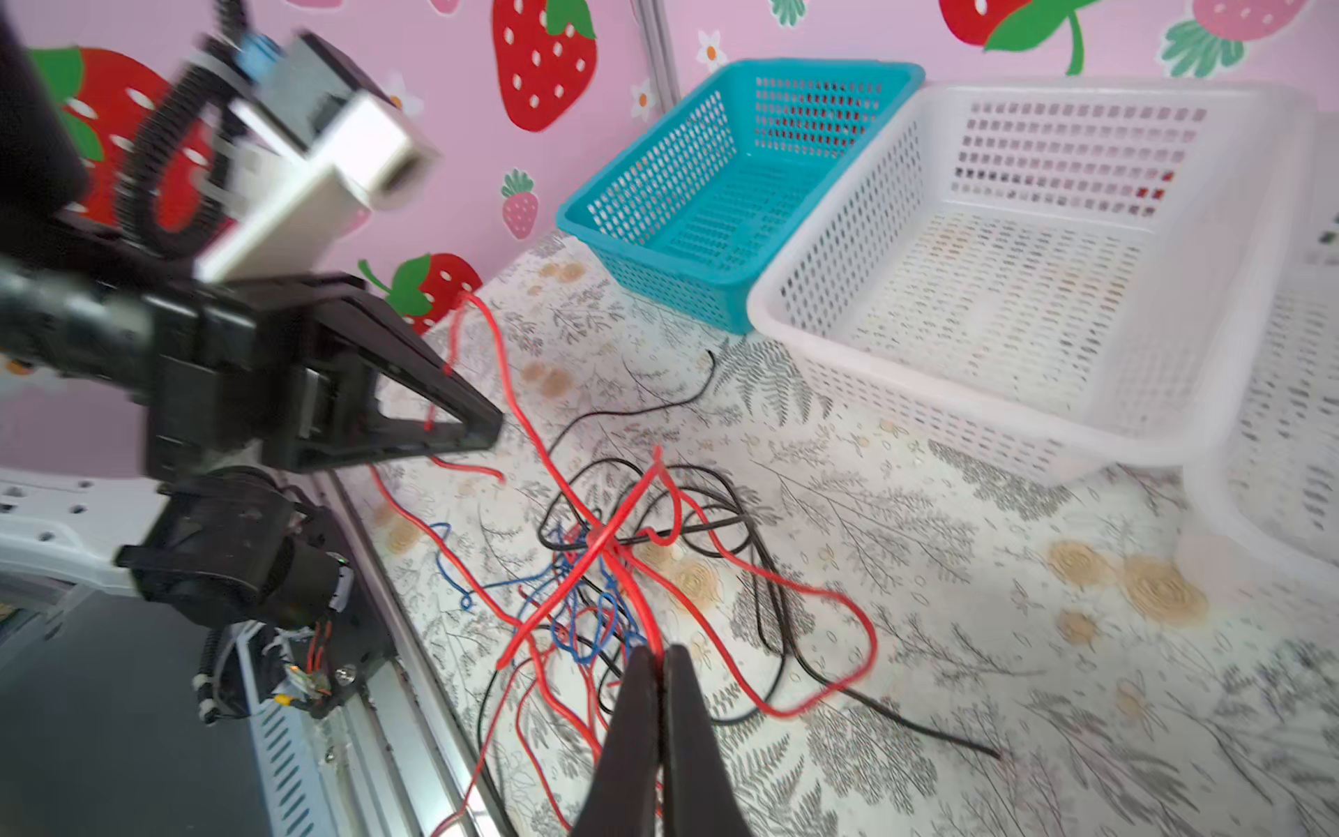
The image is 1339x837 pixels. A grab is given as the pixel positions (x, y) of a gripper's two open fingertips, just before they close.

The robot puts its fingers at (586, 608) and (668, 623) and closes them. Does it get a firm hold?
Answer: No

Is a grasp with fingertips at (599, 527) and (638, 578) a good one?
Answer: Yes

